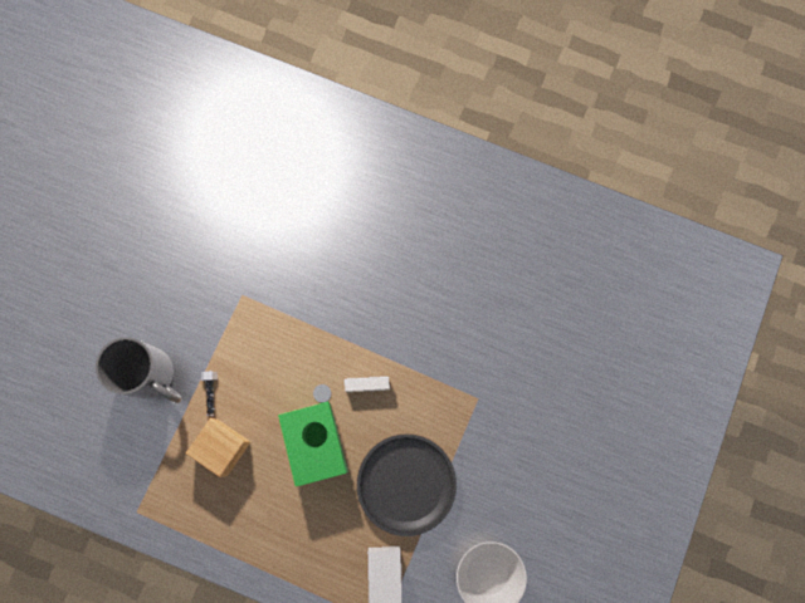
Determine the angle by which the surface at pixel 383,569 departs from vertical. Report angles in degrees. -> 90°
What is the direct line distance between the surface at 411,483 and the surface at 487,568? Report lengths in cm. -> 14.6 centimeters
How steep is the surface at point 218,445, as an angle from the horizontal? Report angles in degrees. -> 0°
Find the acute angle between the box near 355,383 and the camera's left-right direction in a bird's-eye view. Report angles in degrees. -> 3°
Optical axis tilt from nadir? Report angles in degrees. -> 10°
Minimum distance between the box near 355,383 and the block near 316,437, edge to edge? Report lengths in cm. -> 2.5 centimeters
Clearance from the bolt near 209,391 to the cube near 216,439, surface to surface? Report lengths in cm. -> 0.6 centimeters
